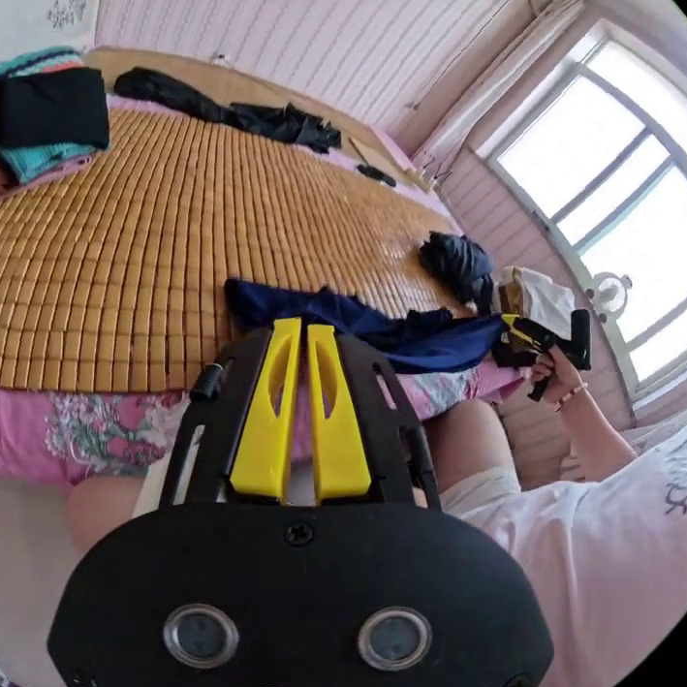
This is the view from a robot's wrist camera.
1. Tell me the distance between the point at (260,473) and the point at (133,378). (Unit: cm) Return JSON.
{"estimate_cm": 33}
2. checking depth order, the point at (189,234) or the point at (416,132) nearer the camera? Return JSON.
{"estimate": "point at (189,234)"}
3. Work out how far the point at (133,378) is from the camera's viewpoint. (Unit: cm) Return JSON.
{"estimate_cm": 29}
